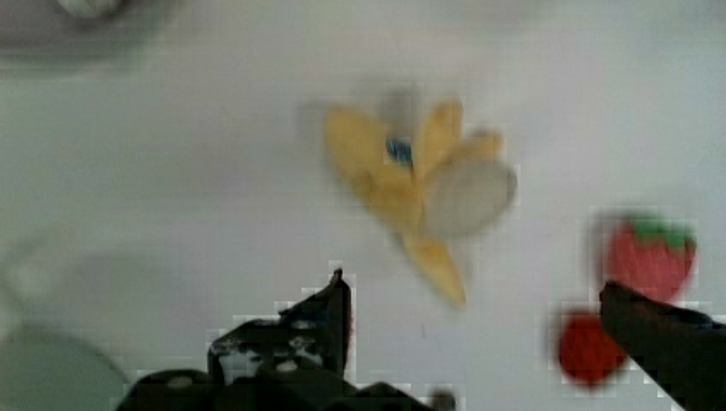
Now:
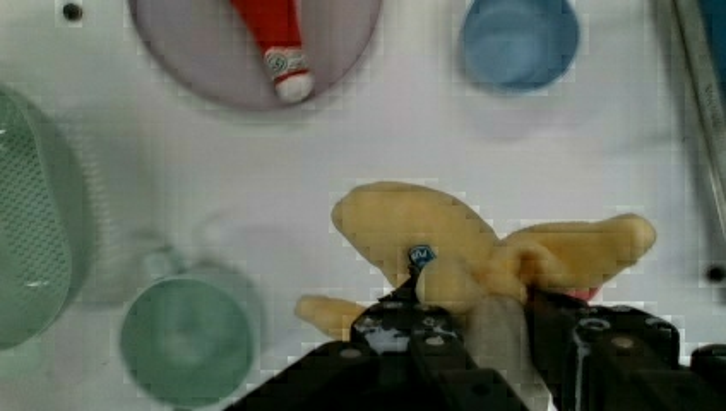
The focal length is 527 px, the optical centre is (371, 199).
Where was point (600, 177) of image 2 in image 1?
out of view
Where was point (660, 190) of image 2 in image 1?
out of view
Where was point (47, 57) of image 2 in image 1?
out of view
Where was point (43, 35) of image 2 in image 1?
out of view
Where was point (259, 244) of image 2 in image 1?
hidden
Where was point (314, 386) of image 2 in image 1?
on the gripper
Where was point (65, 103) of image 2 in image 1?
out of view
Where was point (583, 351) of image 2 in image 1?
on the gripper
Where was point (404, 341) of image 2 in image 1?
on the gripper
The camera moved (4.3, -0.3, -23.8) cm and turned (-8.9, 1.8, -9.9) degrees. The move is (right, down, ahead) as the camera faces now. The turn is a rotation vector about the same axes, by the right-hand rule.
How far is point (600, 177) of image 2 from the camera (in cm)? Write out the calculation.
Match in image 1: out of view, so can't triangulate
Depth ≈ 54.4 cm
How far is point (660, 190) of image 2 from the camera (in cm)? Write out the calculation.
Match in image 1: out of view, so can't triangulate
Depth ≈ 54.3 cm
